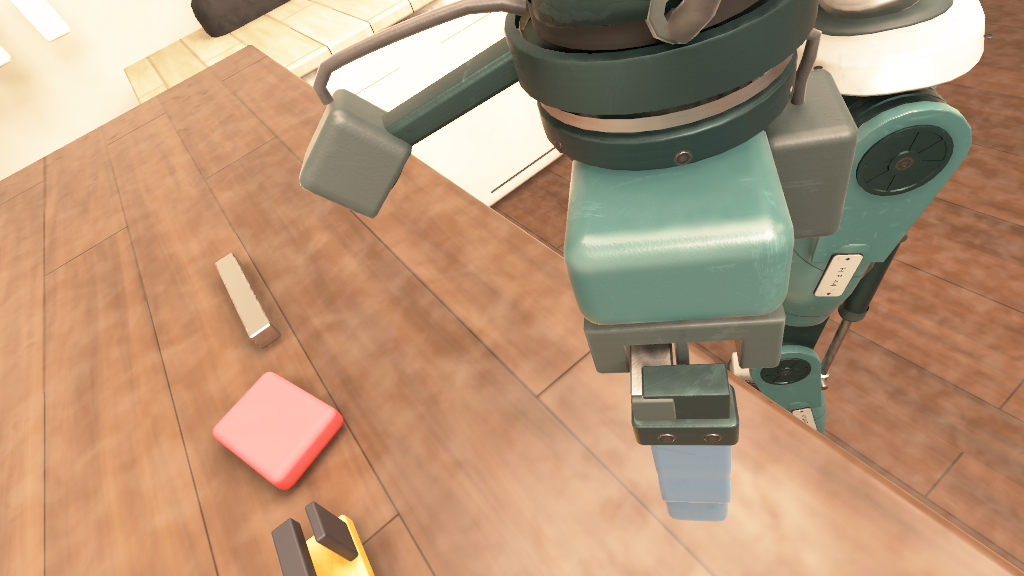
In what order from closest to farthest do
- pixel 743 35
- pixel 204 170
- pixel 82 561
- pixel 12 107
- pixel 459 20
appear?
pixel 743 35
pixel 82 561
pixel 204 170
pixel 459 20
pixel 12 107

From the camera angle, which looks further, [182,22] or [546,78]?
[182,22]

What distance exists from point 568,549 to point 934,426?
1.227 m

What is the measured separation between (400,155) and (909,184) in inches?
24.95

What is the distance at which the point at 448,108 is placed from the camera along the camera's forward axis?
13.5 centimetres

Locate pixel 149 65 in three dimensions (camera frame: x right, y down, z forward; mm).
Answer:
(-1297, -796, 1931)

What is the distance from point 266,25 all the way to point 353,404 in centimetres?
180.9

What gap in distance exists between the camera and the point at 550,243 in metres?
1.938

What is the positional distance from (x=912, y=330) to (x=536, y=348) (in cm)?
130.9

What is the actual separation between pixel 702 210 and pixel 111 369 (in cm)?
74.8

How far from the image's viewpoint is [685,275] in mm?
114

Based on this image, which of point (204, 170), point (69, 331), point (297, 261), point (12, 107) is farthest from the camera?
point (12, 107)

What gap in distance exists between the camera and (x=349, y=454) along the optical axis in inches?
18.34

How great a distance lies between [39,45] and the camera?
6.512 ft

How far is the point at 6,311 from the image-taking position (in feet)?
2.661

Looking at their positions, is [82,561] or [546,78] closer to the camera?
[546,78]

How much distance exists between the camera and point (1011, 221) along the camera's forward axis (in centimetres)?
147.2

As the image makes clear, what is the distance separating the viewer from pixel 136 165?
1.053 m

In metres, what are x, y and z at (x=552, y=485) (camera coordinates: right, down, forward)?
(0.030, 0.145, 0.397)

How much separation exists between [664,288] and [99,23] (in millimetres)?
2704

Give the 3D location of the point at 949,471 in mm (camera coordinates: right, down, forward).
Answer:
(915, 384, 1129)

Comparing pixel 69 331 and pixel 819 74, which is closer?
pixel 819 74

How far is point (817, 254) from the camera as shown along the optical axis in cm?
66.1
